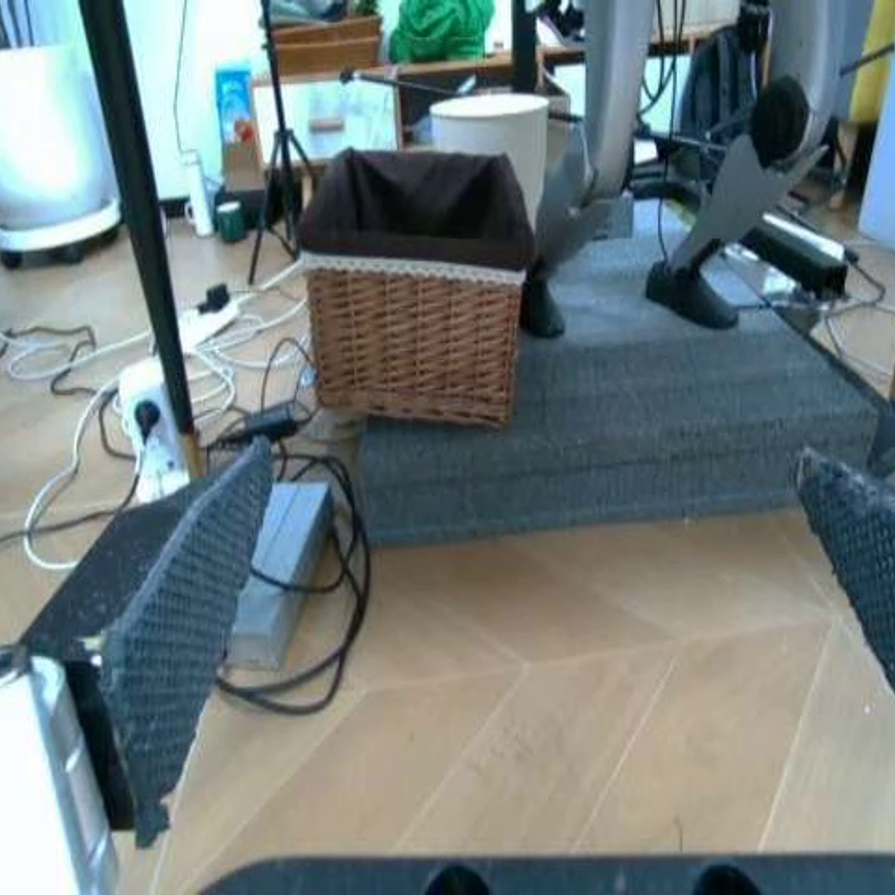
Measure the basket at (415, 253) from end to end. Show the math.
Physical size: about 44.7 cm
Edges: (406, 418), (422, 154)
Size in the image = sqrt((422 - 406)^2 + (418 - 154)^2) = 264 px
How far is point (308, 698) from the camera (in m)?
0.722
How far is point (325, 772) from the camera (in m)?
0.654
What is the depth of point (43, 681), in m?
0.063
